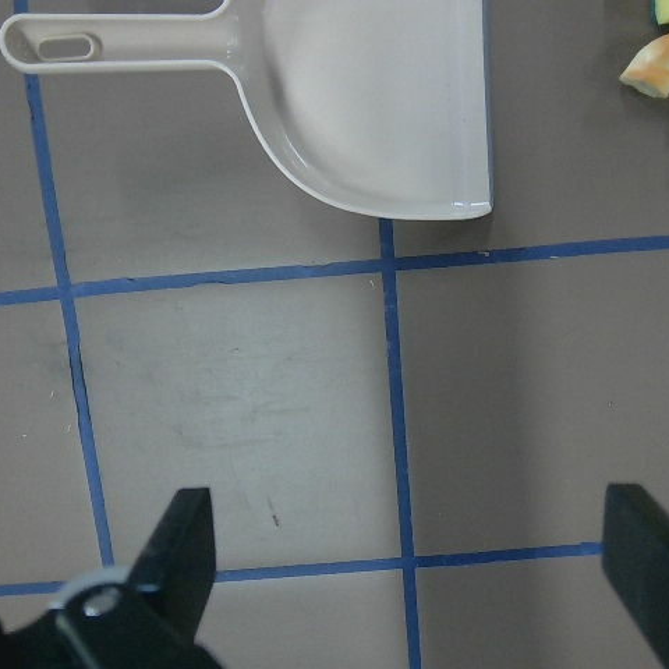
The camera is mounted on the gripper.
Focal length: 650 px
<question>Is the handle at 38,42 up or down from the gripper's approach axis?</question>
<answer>up</answer>
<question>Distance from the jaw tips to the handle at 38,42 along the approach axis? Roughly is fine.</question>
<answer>0.23 m</answer>
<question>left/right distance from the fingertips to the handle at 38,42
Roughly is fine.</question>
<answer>0.20 m to the left</answer>
